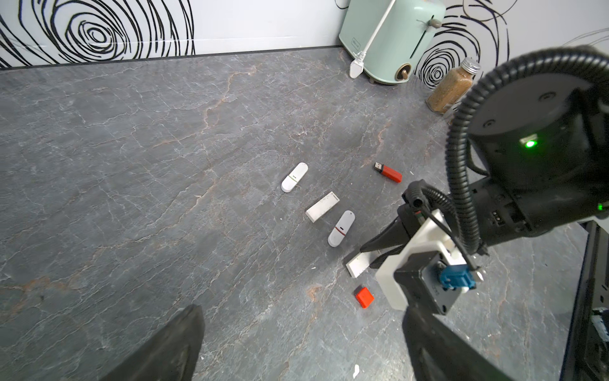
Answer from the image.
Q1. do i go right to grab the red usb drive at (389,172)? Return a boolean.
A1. True

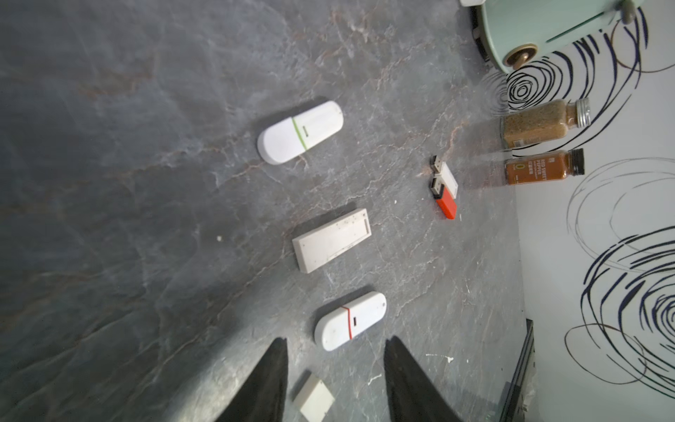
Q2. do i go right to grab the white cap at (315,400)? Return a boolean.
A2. False

